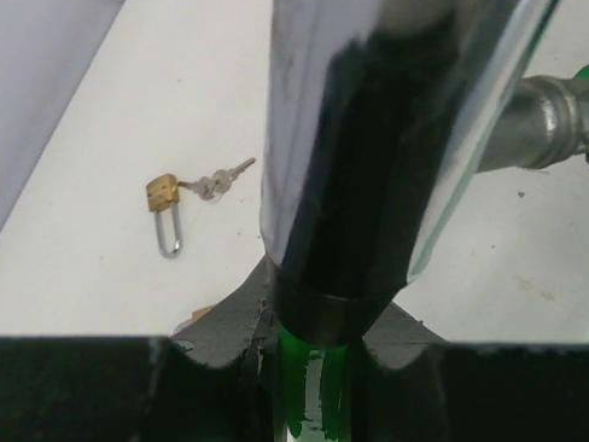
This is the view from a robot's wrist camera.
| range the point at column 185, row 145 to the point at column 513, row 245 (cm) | 29.0 |
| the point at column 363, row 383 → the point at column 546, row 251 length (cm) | 23.9 |
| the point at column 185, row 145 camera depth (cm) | 43.2 |
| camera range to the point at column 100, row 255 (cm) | 46.9 |
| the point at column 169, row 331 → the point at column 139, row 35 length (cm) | 30.8 |
